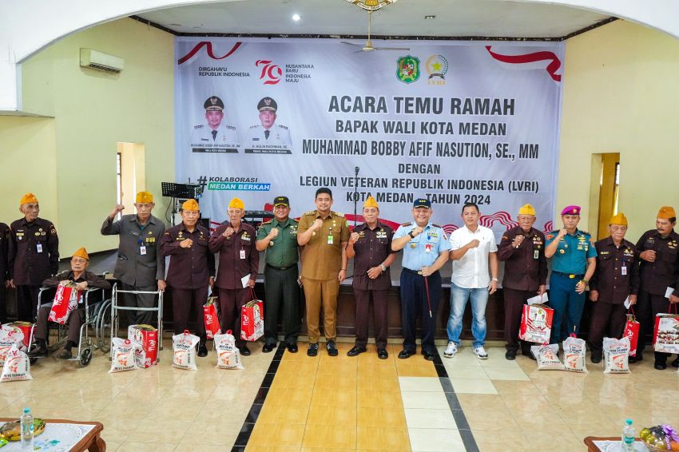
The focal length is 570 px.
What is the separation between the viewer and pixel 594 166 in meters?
8.90

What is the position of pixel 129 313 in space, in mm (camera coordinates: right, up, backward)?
(-2073, -861, -5570)

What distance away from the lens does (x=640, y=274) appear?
5395mm

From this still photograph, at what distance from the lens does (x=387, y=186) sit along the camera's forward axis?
976cm

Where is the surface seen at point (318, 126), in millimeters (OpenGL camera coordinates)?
(-361, 1698, -9656)

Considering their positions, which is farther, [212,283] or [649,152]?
[649,152]

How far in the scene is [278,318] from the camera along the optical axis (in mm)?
5754

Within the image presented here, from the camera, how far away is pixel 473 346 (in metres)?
5.66

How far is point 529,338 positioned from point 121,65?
6.71 metres

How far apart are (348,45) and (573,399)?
695 centimetres

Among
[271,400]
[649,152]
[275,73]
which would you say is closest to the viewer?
[271,400]

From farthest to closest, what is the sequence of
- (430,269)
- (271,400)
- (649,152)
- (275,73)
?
(275,73) > (649,152) > (430,269) > (271,400)

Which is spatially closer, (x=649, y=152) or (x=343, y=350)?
(x=343, y=350)

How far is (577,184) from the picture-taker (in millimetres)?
9148

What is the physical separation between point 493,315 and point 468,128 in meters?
4.61

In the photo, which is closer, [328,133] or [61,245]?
[61,245]

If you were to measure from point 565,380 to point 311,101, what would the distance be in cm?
635

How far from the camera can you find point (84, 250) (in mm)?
5340

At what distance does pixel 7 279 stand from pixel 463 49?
7531 mm

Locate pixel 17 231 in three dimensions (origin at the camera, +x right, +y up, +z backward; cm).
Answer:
(-314, -6, -550)

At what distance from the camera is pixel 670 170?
6887 millimetres

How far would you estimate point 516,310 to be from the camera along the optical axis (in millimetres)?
5461

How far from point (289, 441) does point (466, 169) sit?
6862 mm
